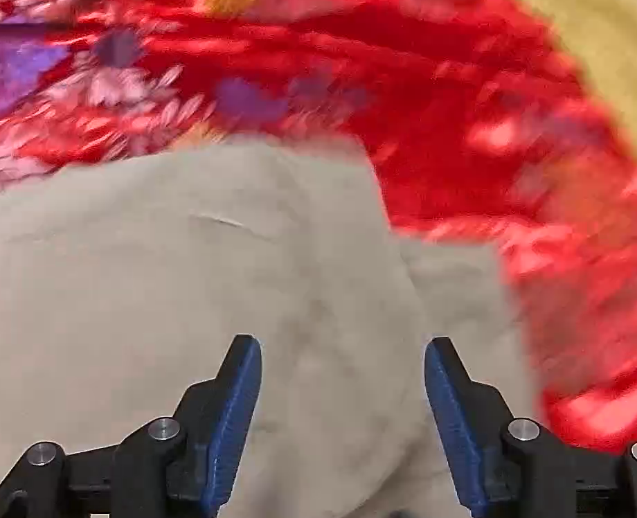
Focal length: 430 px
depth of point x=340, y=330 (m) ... 0.23
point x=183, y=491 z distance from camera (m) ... 0.07
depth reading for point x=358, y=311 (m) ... 0.24
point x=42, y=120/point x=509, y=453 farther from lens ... point x=42, y=120
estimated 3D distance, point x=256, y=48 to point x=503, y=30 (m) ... 0.39
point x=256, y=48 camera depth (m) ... 0.37
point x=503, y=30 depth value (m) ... 0.52
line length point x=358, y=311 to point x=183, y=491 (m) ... 0.18
